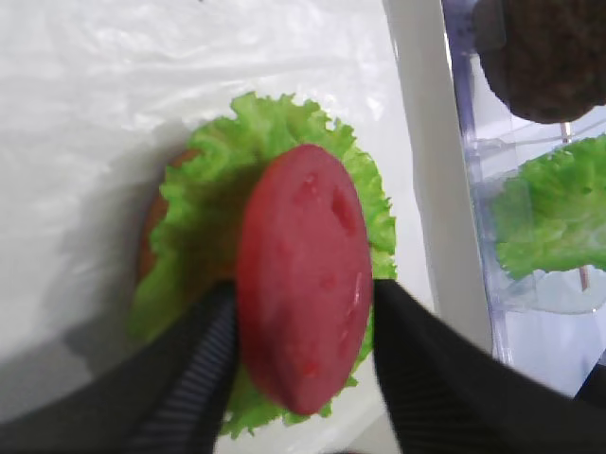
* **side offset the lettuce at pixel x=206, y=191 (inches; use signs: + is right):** -1
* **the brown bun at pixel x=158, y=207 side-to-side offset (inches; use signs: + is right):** -2
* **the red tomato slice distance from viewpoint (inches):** 5
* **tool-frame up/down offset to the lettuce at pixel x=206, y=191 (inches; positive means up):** 1
